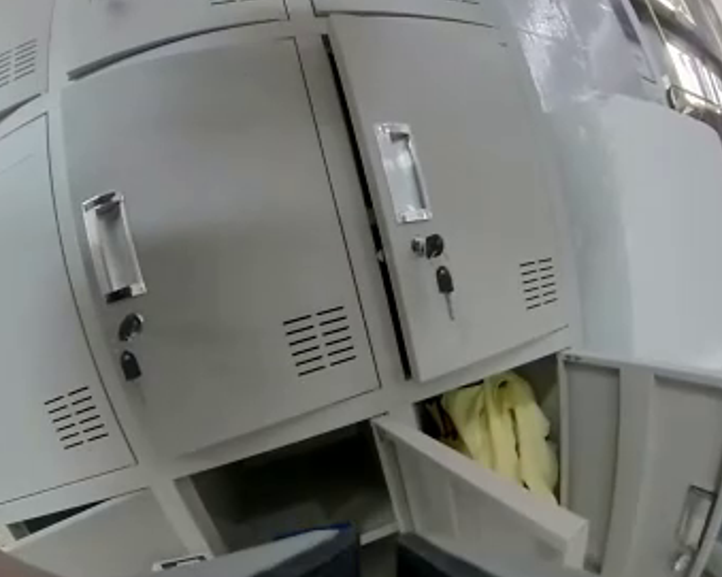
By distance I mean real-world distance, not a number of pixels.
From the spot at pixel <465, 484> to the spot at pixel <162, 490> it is 33.0 cm.
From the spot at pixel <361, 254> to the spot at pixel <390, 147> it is 11.4 cm.
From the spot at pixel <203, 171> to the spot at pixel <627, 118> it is 57.1 cm.
